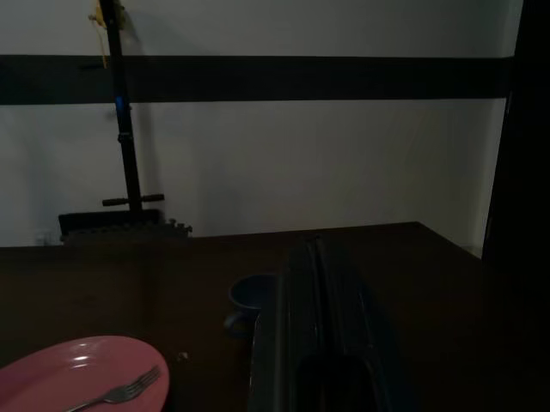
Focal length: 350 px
**Please determine whether pixel column 198, row 338 is closer to the camera than pixel column 334, row 337.
(A) Yes
(B) No**
(B)

**Pick the nearer of pixel column 70, row 355 and pixel column 396, row 363.
(A) pixel column 396, row 363
(B) pixel column 70, row 355**
(A)

**Compared with pixel column 191, row 360, is pixel column 373, row 310 closer to the camera?
(A) Yes
(B) No**
(A)

**please estimate depth for pixel column 238, row 341
(A) 44.6 centimeters
(B) 22.5 centimeters**
(A)

